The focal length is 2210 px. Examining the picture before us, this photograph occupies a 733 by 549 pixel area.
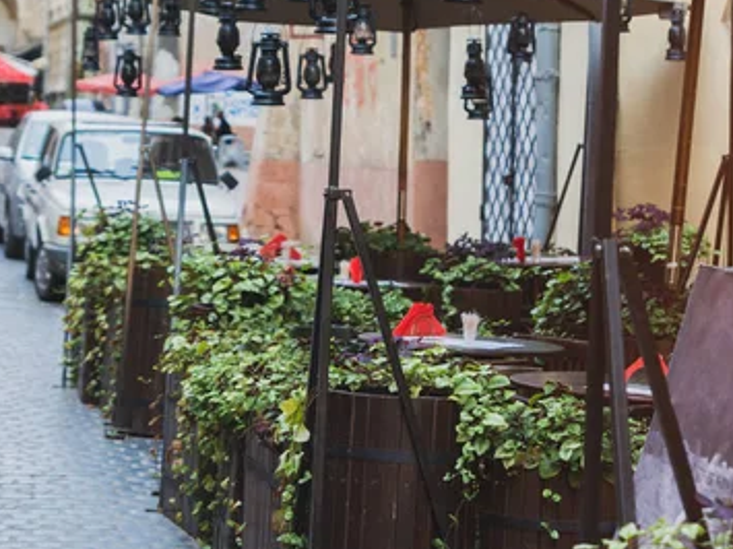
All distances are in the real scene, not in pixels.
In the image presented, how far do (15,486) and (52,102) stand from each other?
219 feet

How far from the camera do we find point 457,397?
20.4ft

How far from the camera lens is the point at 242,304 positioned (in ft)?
31.1

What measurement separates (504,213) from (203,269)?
10.5 metres

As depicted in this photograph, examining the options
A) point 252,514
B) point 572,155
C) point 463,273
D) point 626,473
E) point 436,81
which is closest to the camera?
point 626,473

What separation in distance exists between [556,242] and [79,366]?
6329mm

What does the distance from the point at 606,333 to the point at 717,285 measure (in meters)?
0.26

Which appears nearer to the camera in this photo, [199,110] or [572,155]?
[572,155]

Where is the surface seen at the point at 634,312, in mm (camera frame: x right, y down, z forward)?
(515, 73, 4231)

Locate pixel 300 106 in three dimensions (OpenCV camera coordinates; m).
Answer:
(-0.82, -2.10, 27.63)

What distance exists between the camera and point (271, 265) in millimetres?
9807

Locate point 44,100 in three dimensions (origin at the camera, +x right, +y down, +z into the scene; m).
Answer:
(-11.45, -6.21, 79.10)

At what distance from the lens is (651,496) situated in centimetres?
460

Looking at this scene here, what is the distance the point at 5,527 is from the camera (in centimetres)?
893

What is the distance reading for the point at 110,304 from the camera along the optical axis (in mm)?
11889

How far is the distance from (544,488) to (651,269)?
6173mm

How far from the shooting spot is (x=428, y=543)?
6.27m

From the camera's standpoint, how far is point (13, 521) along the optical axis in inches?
357

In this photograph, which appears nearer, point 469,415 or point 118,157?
point 469,415

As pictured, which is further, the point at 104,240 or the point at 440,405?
the point at 104,240

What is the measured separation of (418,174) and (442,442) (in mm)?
16836

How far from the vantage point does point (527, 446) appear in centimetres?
594

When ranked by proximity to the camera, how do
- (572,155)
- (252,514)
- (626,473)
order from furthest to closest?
(572,155)
(252,514)
(626,473)
